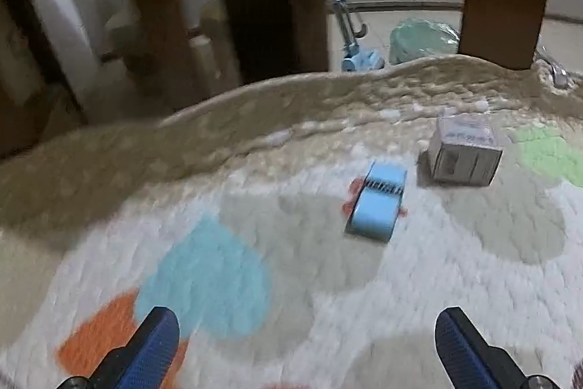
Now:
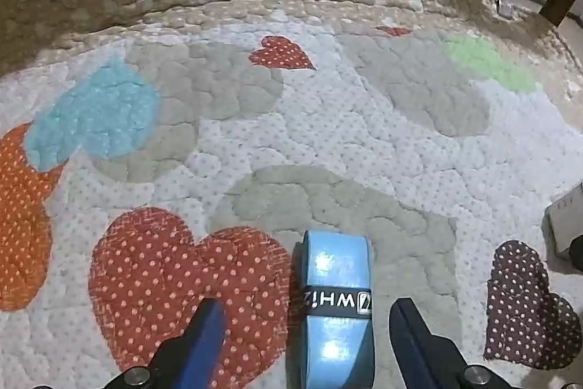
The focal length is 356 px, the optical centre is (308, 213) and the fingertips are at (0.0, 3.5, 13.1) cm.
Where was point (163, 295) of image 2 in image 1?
out of view
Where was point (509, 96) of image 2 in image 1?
[580, 195]
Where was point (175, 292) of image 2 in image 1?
out of view
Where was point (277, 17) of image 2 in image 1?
[358, 152]
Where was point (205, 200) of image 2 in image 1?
[333, 374]
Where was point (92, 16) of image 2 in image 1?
[172, 167]
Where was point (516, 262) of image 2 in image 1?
out of view
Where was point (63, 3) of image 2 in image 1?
[139, 154]
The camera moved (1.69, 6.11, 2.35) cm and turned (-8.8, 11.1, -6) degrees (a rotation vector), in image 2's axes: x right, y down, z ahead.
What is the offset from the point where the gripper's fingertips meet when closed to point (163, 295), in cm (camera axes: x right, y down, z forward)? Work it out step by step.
Same point in image 1: out of view, so can't triangulate
Depth ≈ 13.3 cm
Right of the camera ≈ -5.9 cm
Down from the camera ≈ 3.3 cm
Offset = (right, down, depth) - fingertips = (-5.9, 3.3, 13.3) - (0.0, 3.5, 13.1) = (-5.9, -0.2, 0.2) cm
Is that point where the fingertips would close? no
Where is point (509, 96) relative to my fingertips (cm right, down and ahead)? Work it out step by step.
Same point in image 1: (580, 195)
Lens distortion: too large to triangulate
Depth ≈ 23.8 cm
Right of the camera ≈ 15.9 cm
Down from the camera ≈ -9.3 cm
Offset = (right, down, depth) - fingertips = (15.9, -9.3, 23.8) - (0.0, 3.5, 13.1) = (15.9, -12.8, 10.7) cm
Is that point where the fingertips would close? no
